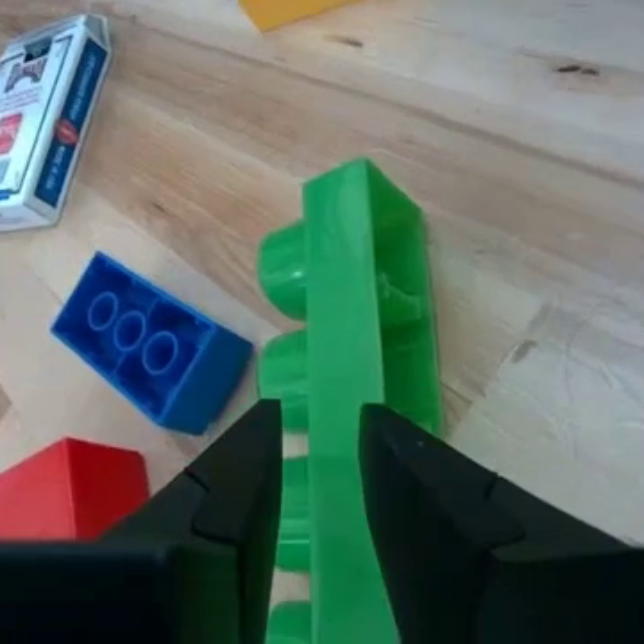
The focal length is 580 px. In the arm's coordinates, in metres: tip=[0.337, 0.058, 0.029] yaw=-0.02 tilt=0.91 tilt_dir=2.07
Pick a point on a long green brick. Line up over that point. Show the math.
Long green brick: at (347, 360)
Going straight down, the gripper lands at: (354, 435)
Offset right in the picture ≈ 0.000 m
Offset up in the picture ≈ 0.016 m
Picture right, in the arm's axes = (cos(yaw), sin(yaw)) = (cos(-0.02), sin(-0.02)) = (1.000, -0.020)
Picture up, in the arm's axes = (-sin(yaw), cos(yaw)) = (0.020, 1.000)
Move = offset right × picture right + offset up × picture up = 0.000 × (1.000, -0.020) + 0.016 × (0.020, 1.000) = (0.000, 0.016) m
Goal = tip + move = (0.337, 0.058) + (0.000, 0.016) = (0.337, 0.074) m
Distance to move = √(0.000² + 0.016²) = 0.016 m
Lined up to begin with (within 0.02 m)? 0.016 < 0.02, so yes
